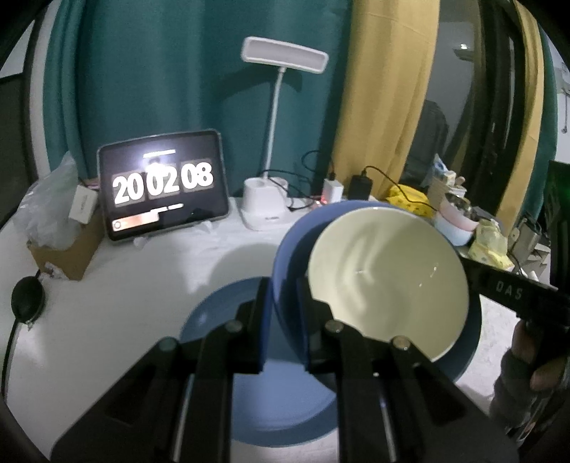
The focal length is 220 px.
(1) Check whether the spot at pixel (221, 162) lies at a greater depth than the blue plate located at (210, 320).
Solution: Yes
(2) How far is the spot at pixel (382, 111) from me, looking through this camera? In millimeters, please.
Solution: About 398 mm
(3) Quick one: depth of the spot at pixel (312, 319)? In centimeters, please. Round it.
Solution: About 8 cm
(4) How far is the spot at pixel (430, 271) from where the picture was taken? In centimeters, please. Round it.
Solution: About 15 cm
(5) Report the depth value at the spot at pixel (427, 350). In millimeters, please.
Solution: About 98 mm
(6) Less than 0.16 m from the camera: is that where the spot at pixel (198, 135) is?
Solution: No
